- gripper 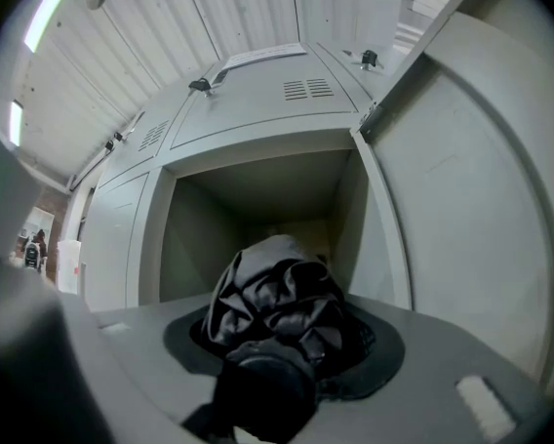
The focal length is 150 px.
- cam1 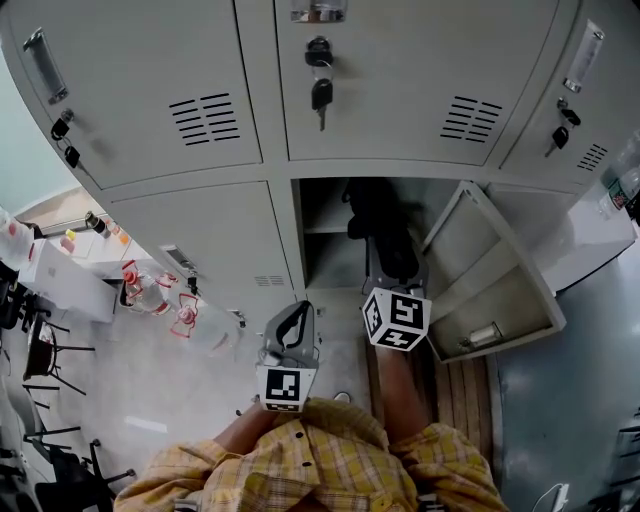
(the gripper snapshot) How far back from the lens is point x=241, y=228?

48.7 centimetres

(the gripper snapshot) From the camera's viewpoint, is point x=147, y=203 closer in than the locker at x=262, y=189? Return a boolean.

True

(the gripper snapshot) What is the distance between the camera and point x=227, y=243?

38.2 centimetres

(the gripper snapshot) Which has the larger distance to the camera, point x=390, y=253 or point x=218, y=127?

Point x=218, y=127

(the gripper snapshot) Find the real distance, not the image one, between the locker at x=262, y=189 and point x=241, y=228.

22.6 centimetres

